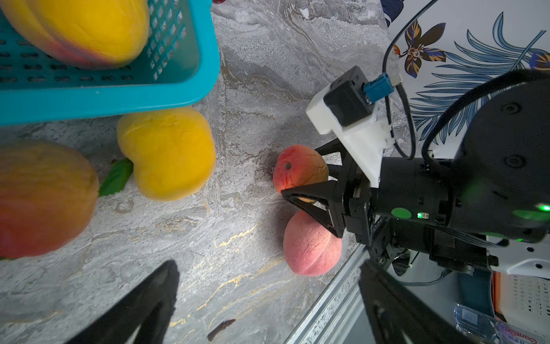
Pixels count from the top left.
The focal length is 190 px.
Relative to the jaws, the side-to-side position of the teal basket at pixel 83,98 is 0.09 meters left.
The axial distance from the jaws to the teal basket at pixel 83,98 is 0.03 meters.
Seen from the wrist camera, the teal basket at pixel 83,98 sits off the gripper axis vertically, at 0.07 meters up.
